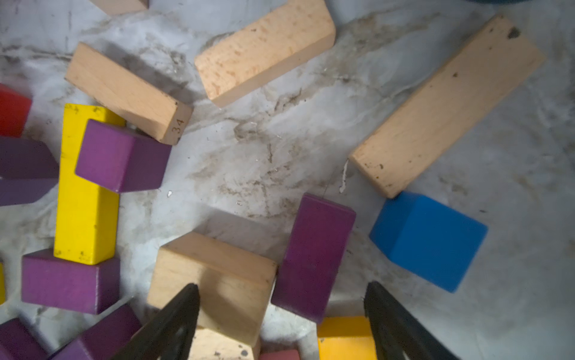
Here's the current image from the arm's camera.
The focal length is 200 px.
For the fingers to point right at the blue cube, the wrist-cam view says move up.
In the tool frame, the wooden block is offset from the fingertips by 34 mm left, 3 mm up and 4 mm forward.
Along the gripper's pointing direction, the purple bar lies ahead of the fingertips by 15 mm.
